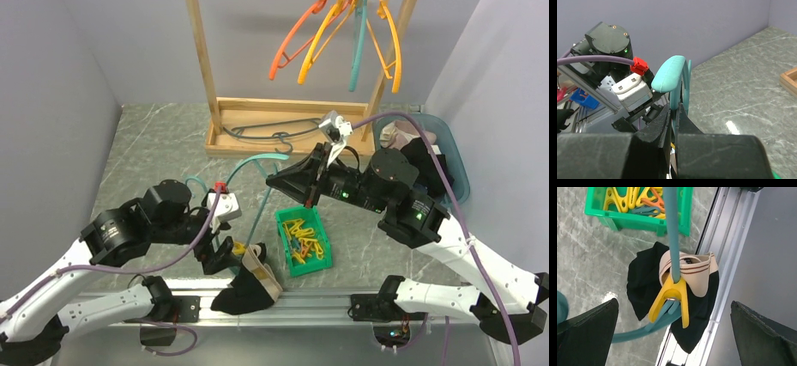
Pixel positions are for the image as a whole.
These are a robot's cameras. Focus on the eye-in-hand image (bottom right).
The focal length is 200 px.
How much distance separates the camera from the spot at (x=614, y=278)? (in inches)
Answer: 15.3 inches
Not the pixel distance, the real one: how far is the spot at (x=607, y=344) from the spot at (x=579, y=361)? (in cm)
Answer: 3.4 centimeters
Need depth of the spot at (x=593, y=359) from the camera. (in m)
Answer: 0.109 meters
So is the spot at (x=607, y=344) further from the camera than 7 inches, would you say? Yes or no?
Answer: no
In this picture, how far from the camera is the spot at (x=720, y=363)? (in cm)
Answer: 39.7 centimeters
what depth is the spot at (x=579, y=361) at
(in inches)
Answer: 3.8 inches
